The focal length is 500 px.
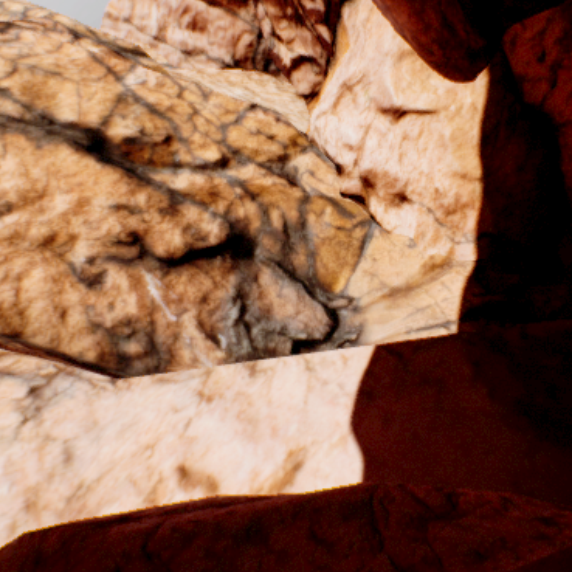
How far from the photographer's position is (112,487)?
274 inches

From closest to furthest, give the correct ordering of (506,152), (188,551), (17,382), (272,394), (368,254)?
(188,551), (272,394), (17,382), (506,152), (368,254)

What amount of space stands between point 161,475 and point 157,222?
386 inches

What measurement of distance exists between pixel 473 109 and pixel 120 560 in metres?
15.6

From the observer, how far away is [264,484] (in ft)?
18.2

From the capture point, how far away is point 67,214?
14.4 meters

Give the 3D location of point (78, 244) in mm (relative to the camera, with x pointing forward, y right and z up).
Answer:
(14157, -5418, 1221)

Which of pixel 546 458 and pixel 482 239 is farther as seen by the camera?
pixel 482 239

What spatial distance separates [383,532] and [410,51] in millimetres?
16532

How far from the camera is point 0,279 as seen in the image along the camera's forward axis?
12.9 m

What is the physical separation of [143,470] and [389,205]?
1208cm

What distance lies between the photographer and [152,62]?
20.2m

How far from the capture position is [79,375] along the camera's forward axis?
9.47 meters

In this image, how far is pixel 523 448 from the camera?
14.1 feet

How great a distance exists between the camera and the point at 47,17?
18.8 metres

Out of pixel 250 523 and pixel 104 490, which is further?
pixel 104 490

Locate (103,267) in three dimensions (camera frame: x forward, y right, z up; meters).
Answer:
(14.11, -4.75, 0.60)

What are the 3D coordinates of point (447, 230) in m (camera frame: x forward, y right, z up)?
(15.14, 5.18, 1.80)

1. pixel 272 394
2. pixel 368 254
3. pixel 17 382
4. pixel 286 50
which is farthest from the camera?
pixel 286 50

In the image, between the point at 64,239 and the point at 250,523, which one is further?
the point at 64,239

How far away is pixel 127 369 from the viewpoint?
13.0 meters

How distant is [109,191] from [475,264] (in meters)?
11.1

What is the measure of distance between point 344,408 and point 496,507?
390 centimetres
